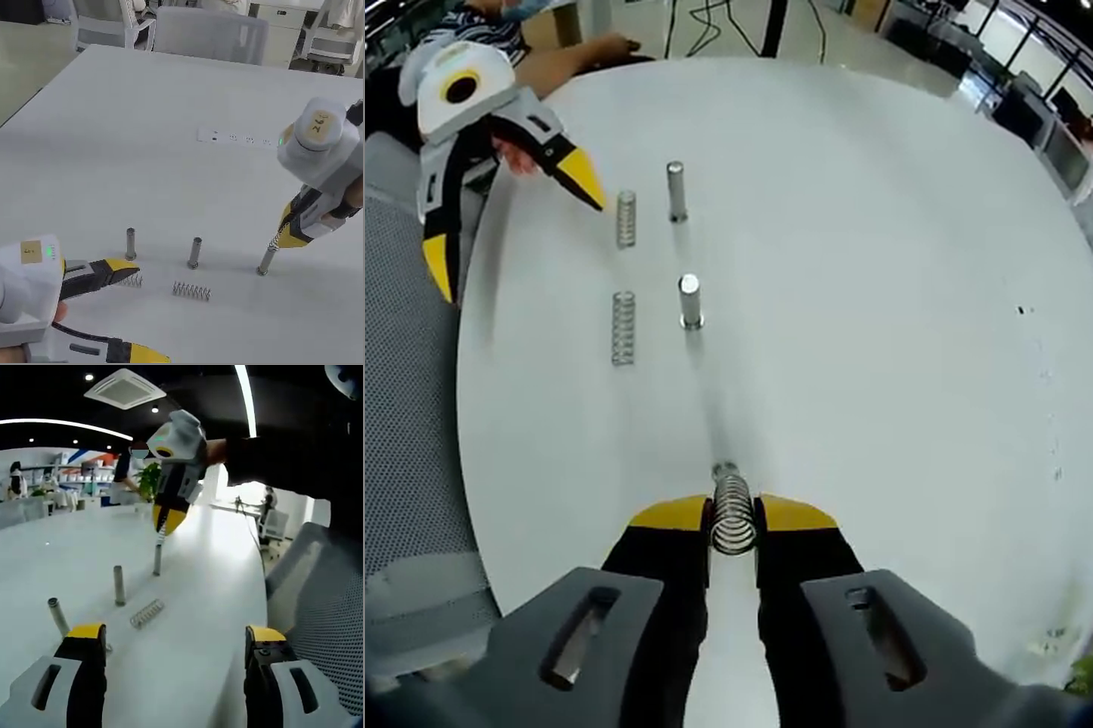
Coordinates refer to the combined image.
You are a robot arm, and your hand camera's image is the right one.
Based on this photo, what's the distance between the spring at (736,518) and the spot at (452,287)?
212 mm

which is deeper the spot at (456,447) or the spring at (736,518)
The spot at (456,447)

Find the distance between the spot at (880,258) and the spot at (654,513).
267 mm

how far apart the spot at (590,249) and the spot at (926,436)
309 mm

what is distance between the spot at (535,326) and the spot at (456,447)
144 mm

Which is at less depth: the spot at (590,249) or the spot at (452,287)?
The spot at (452,287)

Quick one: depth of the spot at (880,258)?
254 mm

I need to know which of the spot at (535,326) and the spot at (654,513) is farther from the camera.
The spot at (535,326)

